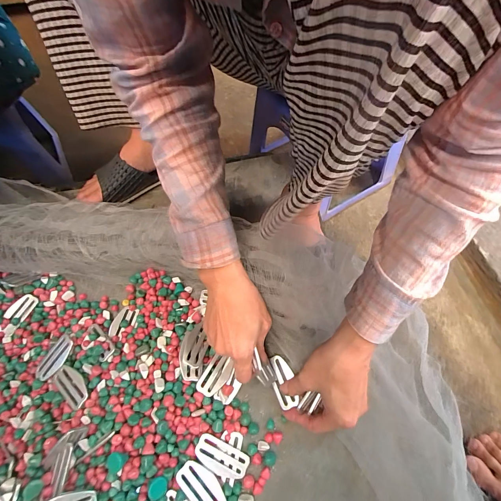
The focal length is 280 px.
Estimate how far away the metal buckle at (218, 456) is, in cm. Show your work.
Endpoints: (196, 446), (246, 472)
Actual span ≈ 6.2 cm
Span in the image = √((246 − 196)² + (472 − 446)²) = 56 px
Distance = focal length × actual span / span in the image = 280 × 6.2 / 56 = 31.0 cm
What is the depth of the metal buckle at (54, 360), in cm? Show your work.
Endpoints: (70, 338), (39, 380)
Actual span ≈ 6.8 cm
Span in the image = √((70 − 39)² + (380 − 338)²) = 52 px
Distance = focal length × actual span / span in the image = 280 × 6.8 / 52 = 36.6 cm
